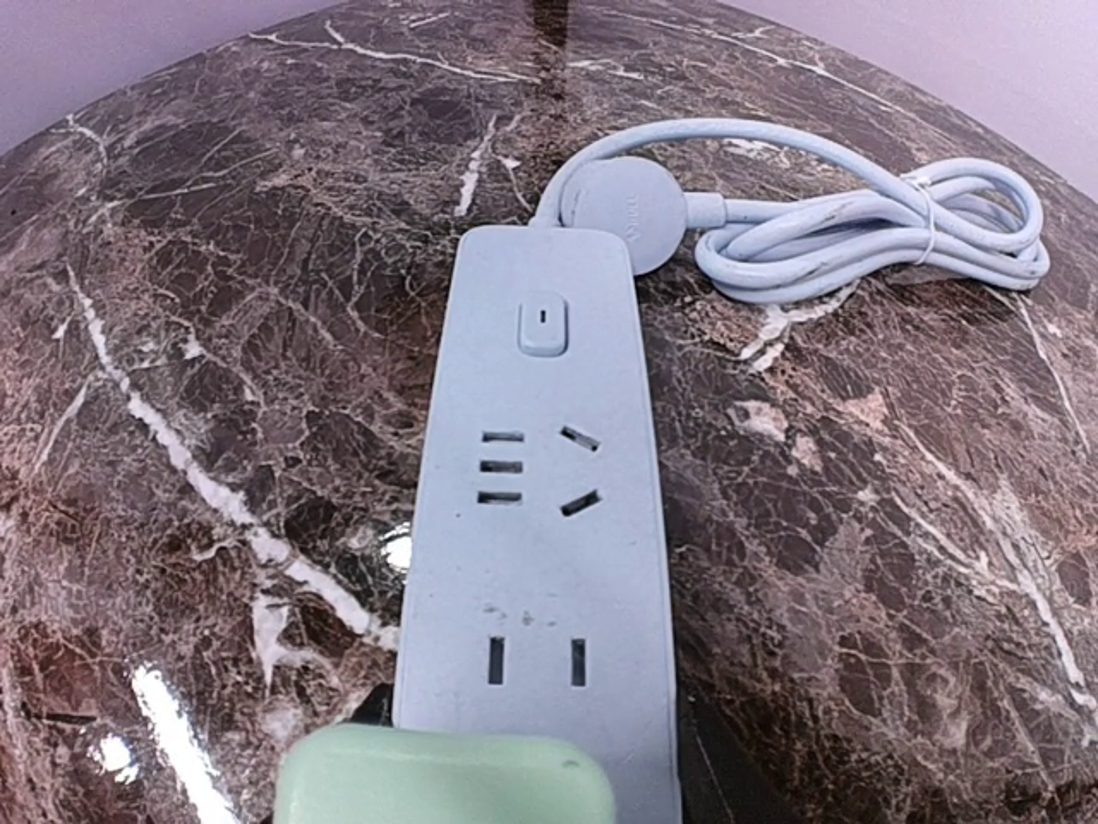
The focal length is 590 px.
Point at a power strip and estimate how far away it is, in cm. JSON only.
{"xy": [536, 627], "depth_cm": 8.8}
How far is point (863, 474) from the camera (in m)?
0.137
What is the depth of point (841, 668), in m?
0.108
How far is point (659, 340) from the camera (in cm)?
16.4
